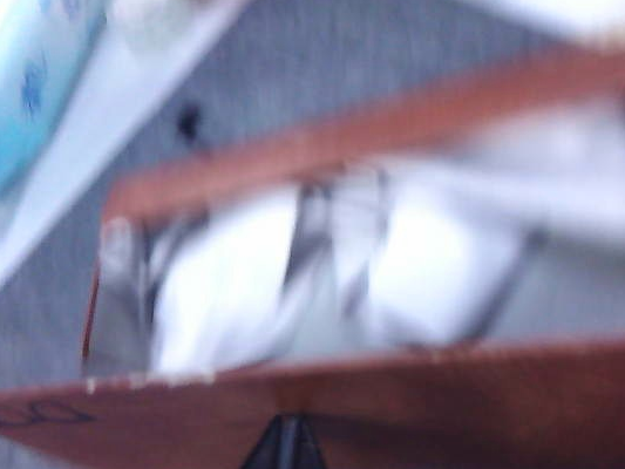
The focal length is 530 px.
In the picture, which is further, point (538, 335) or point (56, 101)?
point (56, 101)

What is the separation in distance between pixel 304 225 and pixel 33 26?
0.220 m

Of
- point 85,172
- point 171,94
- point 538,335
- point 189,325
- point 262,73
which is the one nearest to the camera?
point 538,335

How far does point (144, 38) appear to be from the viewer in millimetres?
290

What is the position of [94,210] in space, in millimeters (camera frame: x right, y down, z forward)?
(-92, -10, 232)

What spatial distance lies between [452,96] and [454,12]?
0.216 ft

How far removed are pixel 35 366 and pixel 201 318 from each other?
0.090 m

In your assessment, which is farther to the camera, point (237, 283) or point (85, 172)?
point (85, 172)

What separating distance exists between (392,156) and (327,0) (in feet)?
0.347

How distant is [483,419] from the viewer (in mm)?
96

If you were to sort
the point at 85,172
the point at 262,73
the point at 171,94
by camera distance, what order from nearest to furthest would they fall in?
the point at 262,73 → the point at 171,94 → the point at 85,172

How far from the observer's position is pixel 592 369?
76mm

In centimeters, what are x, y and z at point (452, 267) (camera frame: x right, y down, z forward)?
(3.5, 0.8, 13.4)

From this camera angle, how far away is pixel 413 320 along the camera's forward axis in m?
0.134

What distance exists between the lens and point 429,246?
139 mm

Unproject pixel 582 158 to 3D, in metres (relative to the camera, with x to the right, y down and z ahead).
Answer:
(0.064, -0.018, 0.123)

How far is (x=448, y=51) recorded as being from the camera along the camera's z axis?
18.0cm

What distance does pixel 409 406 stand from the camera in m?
0.093

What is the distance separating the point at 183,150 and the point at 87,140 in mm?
101

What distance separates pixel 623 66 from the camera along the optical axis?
0.386ft

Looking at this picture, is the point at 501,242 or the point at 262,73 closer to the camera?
the point at 501,242

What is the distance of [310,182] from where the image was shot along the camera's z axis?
14.9 centimetres

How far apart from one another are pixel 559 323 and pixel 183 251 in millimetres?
111
